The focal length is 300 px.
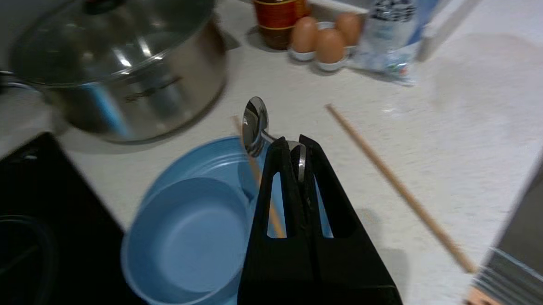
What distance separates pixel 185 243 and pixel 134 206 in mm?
103

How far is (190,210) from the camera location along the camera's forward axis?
32.2 centimetres

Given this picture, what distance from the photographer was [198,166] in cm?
37.2

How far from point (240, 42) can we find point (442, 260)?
1.582 feet

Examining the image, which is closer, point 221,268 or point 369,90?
point 221,268

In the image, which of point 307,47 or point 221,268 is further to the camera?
point 307,47

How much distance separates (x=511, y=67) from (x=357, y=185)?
28.4 cm

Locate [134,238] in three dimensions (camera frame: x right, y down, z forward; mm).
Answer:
(-126, 79, 272)

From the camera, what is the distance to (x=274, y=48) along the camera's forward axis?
0.530 meters

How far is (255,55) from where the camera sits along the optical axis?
532mm

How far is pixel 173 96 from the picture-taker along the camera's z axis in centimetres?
37.6

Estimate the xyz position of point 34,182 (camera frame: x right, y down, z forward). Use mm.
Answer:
(-328, 41, 411)

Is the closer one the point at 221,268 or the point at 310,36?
the point at 221,268

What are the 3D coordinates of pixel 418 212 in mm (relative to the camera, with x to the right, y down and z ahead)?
(148, 61, 298)

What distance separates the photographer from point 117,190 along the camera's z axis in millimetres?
387

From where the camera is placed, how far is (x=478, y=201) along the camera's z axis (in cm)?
29.6

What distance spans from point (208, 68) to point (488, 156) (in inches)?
13.80

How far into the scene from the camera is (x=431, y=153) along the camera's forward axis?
0.340m

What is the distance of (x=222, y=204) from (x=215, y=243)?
0.134ft

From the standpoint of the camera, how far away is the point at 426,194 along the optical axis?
1.019 ft

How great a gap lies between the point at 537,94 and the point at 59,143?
66.5 cm
